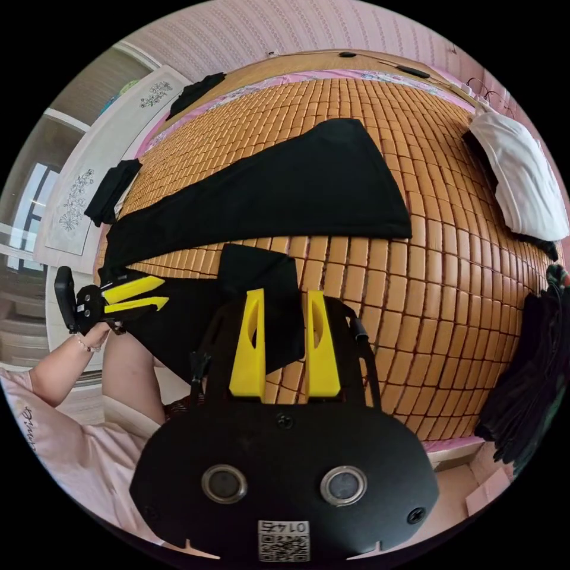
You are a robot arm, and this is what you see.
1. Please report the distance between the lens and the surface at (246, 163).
30.4 cm.
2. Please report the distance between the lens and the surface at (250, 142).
32.5 cm.
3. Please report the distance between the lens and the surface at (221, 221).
30.2 cm.
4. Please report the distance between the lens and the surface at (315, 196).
24.3 cm.
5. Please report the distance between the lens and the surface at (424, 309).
18.1 cm.
